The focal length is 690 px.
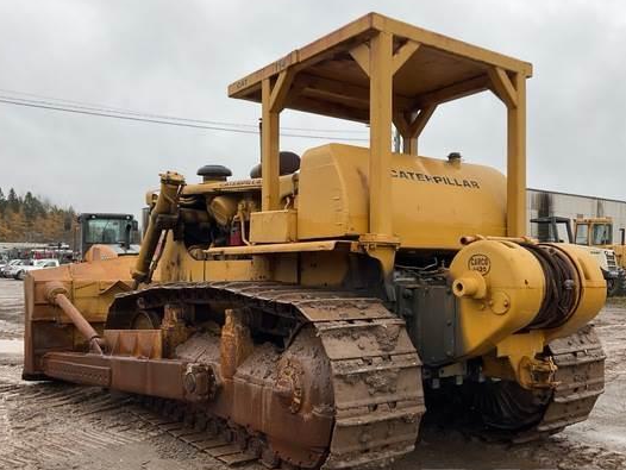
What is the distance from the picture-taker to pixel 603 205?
138ft

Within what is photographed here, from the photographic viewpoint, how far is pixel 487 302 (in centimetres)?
407

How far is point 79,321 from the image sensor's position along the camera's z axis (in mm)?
7230

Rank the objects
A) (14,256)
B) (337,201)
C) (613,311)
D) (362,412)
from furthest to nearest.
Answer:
(14,256), (613,311), (337,201), (362,412)

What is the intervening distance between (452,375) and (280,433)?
1227mm

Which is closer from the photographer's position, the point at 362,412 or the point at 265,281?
the point at 362,412

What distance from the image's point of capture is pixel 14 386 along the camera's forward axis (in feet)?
26.0

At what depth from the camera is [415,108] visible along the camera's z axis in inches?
244

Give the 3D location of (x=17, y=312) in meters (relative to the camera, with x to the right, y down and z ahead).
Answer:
(-8.02, 2.10, 18.83)

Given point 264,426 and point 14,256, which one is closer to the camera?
point 264,426

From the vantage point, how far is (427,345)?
4.45 metres

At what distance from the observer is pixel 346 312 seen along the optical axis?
4080mm

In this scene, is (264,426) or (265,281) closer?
(264,426)

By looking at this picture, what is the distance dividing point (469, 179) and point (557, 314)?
1.55 m

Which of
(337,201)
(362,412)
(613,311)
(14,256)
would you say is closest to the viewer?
(362,412)

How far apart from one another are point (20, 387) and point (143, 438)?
2.93m

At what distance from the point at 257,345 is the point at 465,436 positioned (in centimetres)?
191

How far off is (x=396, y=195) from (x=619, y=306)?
18.8 metres

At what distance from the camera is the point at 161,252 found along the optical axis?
710 cm

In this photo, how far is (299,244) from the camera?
450 cm

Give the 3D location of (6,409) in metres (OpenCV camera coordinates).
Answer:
(-3.01, 1.72, 6.79)

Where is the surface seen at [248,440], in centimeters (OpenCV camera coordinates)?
(-47, 150, 500)

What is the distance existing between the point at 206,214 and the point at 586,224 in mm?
21450
